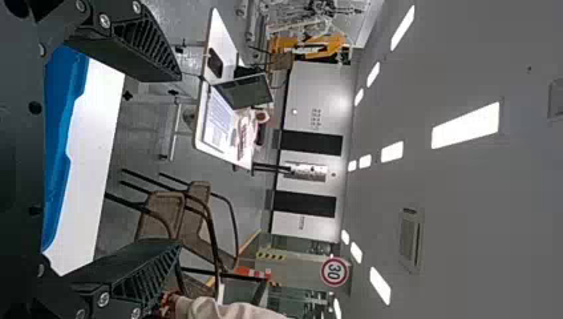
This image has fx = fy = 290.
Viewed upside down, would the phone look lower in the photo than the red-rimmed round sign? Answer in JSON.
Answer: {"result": "yes"}
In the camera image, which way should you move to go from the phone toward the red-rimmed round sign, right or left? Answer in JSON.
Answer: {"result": "right"}
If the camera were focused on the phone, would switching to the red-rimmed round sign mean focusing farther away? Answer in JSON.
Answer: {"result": "yes"}
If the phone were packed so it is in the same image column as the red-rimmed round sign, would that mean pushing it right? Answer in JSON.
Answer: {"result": "yes"}
